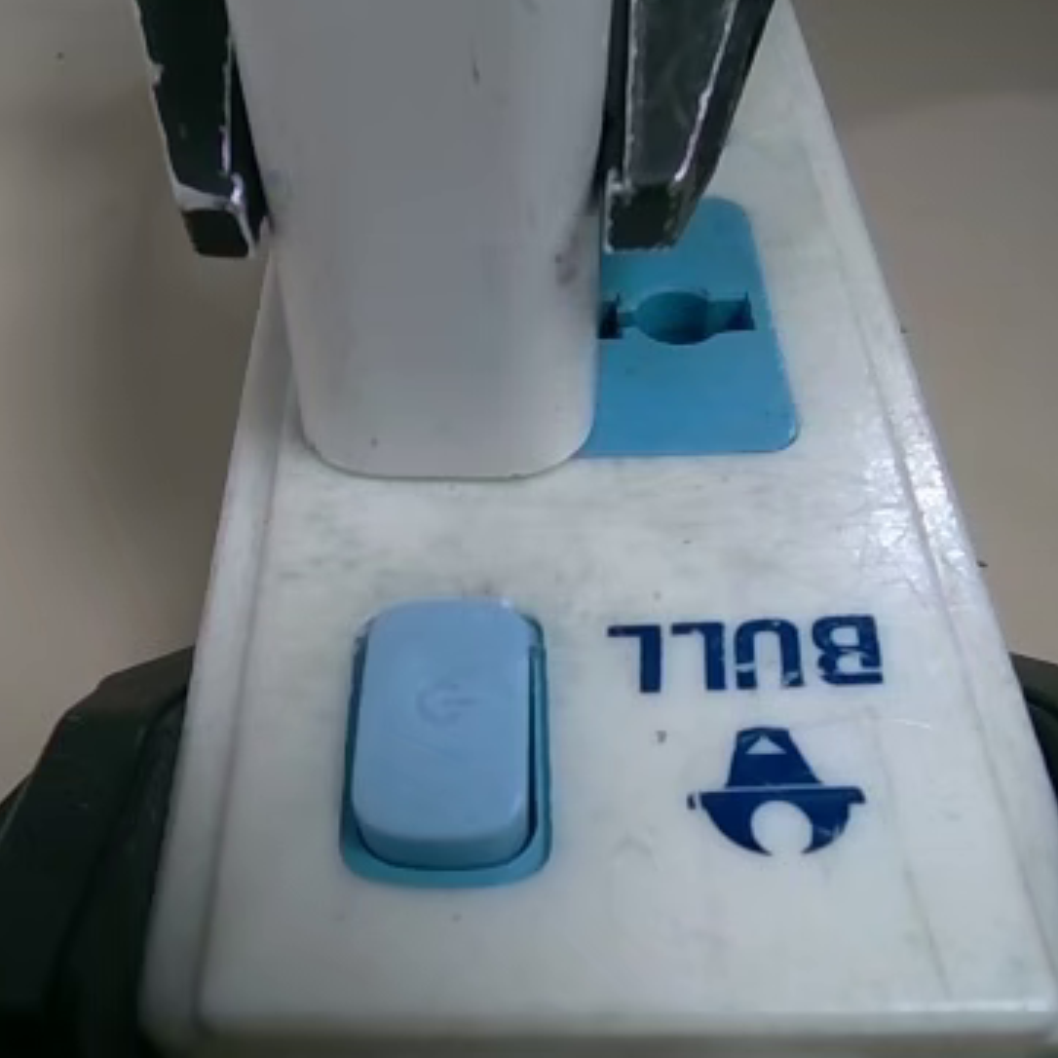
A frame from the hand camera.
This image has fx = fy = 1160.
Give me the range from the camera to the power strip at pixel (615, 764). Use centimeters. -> 7.4 centimeters.
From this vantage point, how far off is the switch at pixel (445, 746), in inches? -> 2.8 inches.
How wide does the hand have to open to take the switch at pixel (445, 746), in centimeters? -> 1.2 centimeters.
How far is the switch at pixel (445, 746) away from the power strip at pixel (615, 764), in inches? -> 0.4 inches.
